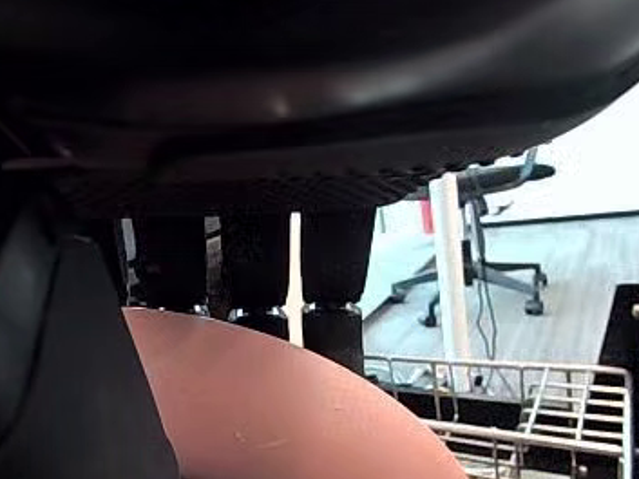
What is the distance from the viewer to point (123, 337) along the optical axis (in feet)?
0.23

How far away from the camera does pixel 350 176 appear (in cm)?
7.7

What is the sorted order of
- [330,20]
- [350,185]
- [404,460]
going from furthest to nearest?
[404,460]
[350,185]
[330,20]

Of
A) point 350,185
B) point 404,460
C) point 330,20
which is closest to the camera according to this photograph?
point 330,20

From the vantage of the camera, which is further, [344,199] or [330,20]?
[344,199]

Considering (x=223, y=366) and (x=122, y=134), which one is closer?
(x=122, y=134)

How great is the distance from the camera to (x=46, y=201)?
2.30 inches

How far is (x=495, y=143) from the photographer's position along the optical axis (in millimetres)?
69

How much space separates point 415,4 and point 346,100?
0.01m

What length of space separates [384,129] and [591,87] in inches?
0.91

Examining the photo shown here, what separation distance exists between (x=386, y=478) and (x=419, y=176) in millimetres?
75

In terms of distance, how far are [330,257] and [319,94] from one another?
7.3cm

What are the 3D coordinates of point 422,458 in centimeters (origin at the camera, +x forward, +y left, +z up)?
(12.4, -2.3, -4.9)

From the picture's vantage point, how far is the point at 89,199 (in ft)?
0.22

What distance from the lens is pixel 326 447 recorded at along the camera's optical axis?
116mm

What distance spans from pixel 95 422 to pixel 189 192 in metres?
0.03

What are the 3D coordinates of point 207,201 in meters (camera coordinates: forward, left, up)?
(0.078, 0.017, 0.006)

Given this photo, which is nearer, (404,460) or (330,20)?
(330,20)

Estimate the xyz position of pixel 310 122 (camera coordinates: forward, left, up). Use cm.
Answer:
(6.1, 0.1, 1.3)

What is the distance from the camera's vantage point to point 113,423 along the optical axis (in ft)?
0.21

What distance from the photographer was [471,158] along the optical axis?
7.2cm

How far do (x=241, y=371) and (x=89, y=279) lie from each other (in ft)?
0.18

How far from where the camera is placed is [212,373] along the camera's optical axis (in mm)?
111
